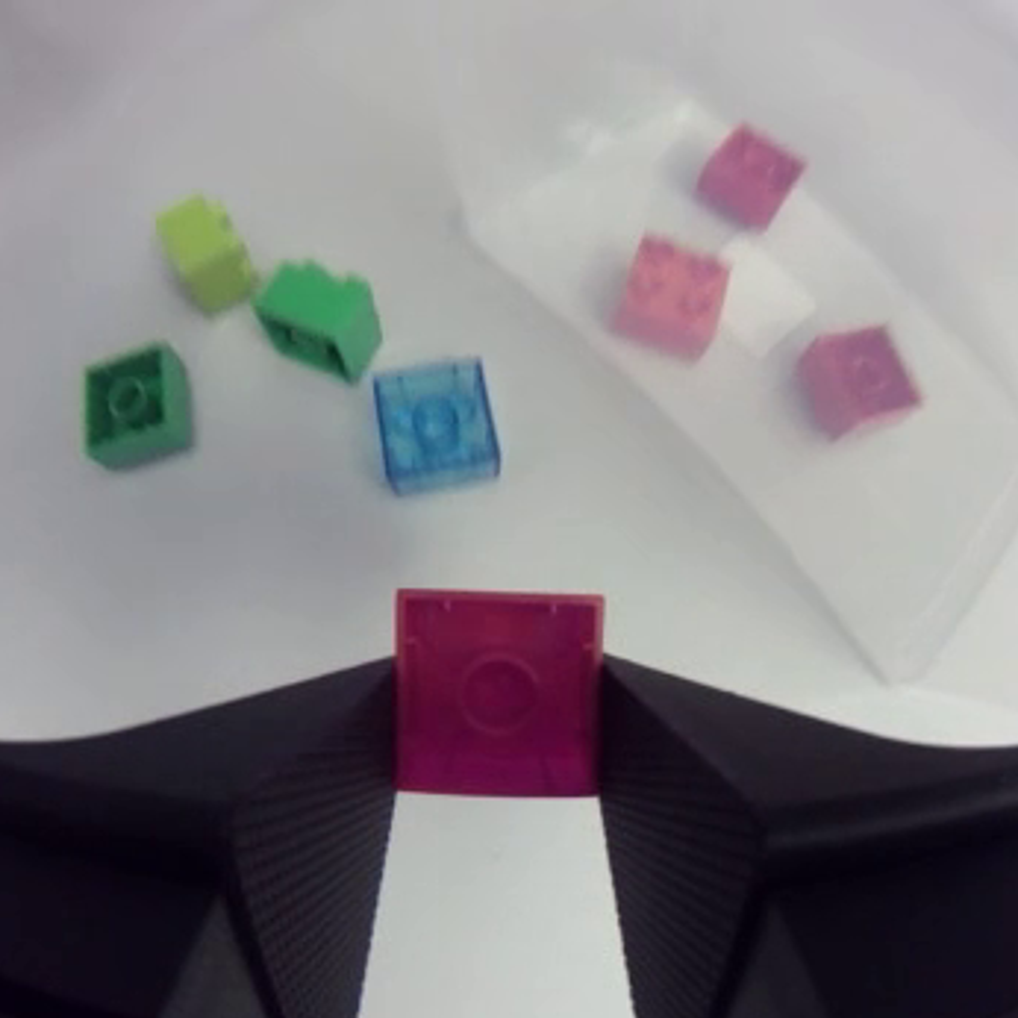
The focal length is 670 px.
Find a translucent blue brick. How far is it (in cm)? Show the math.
Position in the image: (431, 398)
Opposite edges: (425, 365), (446, 484)
Span in pixels = sqrt((446 - 425)^2 + (484 - 365)^2) = 121 px
Real span: about 3.5 cm
Distance = focal length * real span / span in pixels = 670 * 3.5 / 121 = 19.4 cm
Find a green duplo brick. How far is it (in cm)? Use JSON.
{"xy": [136, 422], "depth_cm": 18.7}
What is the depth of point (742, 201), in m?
0.218
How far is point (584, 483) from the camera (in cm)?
20.3
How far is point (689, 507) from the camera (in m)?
0.202
